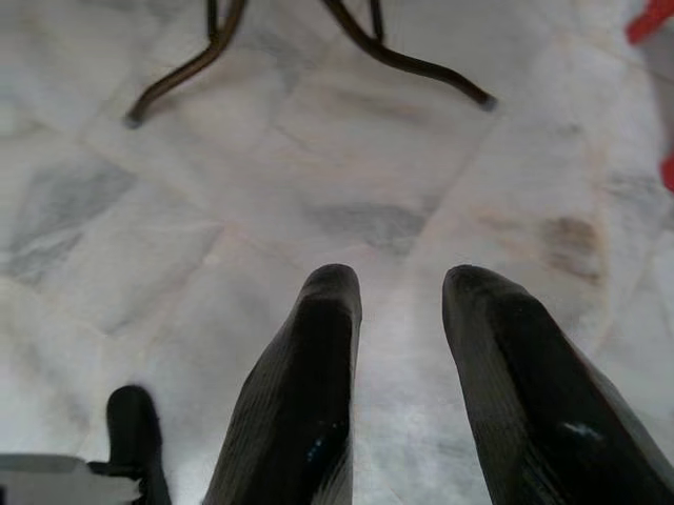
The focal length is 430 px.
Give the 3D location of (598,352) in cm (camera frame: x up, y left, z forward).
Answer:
(-16.1, -40.1, 65.8)

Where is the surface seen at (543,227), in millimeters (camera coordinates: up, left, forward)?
(35, -340, 707)

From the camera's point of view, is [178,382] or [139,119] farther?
[139,119]

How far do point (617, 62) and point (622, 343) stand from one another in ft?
1.75

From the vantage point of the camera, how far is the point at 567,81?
31.62 inches

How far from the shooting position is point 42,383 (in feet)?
2.13

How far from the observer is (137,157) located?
0.77 m

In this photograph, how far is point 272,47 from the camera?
2.717ft

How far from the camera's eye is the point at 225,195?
28.70 inches

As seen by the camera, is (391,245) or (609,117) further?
(609,117)

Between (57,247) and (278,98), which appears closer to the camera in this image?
(57,247)

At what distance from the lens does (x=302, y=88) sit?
80.3 centimetres

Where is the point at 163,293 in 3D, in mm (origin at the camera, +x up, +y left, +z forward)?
(-71, 282, 681)

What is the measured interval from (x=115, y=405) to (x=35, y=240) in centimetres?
31.9

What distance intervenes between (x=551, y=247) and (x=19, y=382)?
0.86 m

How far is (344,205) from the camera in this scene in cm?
71.9

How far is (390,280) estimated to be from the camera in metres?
0.68

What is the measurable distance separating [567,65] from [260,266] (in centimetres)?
68.9

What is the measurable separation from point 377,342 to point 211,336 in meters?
0.26

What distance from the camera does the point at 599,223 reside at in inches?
27.95

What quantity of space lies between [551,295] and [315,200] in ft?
1.35
